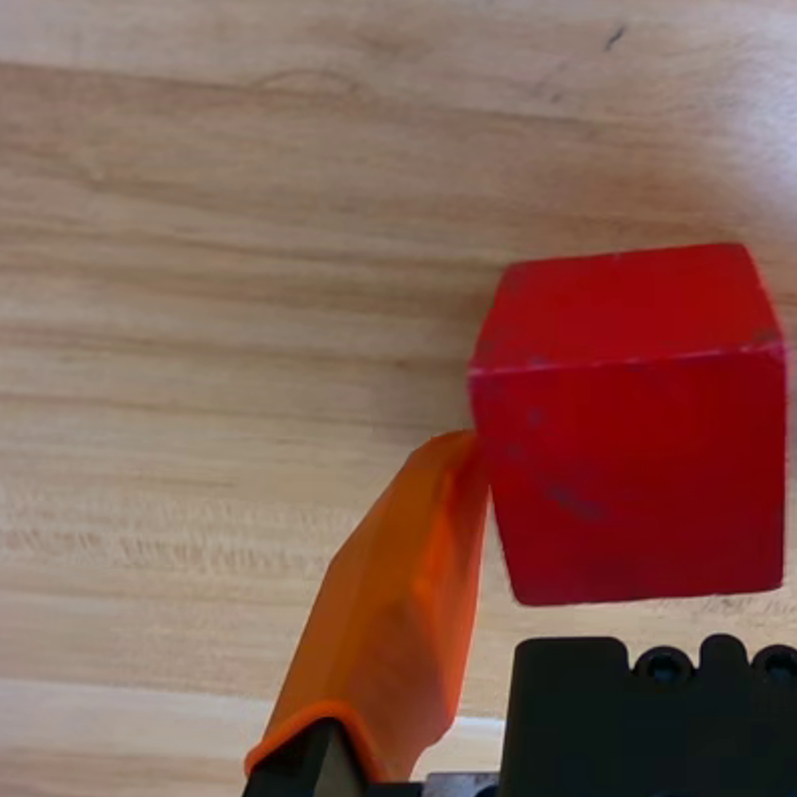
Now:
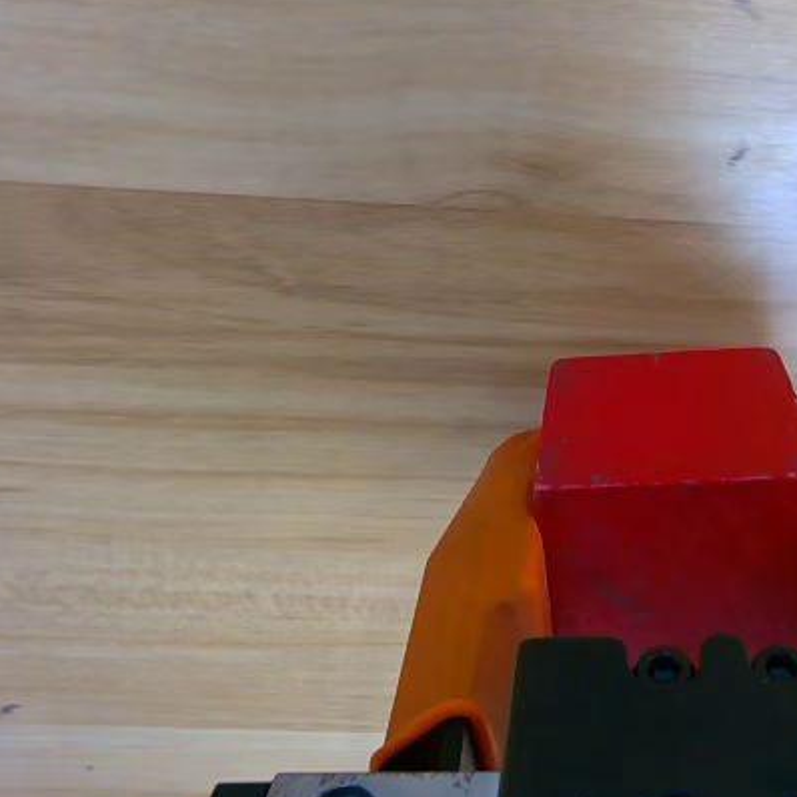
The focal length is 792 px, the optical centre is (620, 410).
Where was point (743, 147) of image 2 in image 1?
[622, 26]
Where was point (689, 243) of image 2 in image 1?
[562, 145]
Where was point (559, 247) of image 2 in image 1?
[409, 144]
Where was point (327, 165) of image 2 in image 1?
[128, 31]
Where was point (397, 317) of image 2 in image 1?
[227, 223]
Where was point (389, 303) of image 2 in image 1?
[217, 206]
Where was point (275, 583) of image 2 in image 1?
[121, 528]
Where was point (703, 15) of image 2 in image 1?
out of view
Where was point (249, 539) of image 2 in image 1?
[87, 476]
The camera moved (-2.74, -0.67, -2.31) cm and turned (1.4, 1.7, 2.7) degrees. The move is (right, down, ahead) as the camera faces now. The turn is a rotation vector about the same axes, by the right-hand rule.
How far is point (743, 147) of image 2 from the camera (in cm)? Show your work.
In image 1: (622, 26)
Lens distortion: small
Without the rotation = (622, 26) rotated by (-1.4, -1.7, -2.7) degrees = (581, 50)
Parallax in x = 581 − 743 = -162 px
Pixels from centre = 581 − 620 = -39 px
Depth = (focal length × move right − pixels from centre × move ahead) / parallax = (792 × (-2.74) − (-39) × (-2.31)) / (-162) = (-2170.08 − 90.09) / (-162) = -2260.17 / (-162) = 14.0 cm
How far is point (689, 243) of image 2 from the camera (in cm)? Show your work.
In image 1: (562, 145)
Lens distortion: small
Without the rotation = (562, 145) rotated by (-1.4, -1.7, -2.7) degrees = (527, 169)
Parallax in x = 527 − 689 = -162 px
Pixels from centre = 527 − 620 = -93 px
Depth = (focal length × move right − pixels from centre × move ahead) / parallax = (792 × (-2.74) − (-93) × (-2.31)) / (-162) = (-2170.08 − 214.83) / (-162) = -2384.91 / (-162) = 14.7 cm
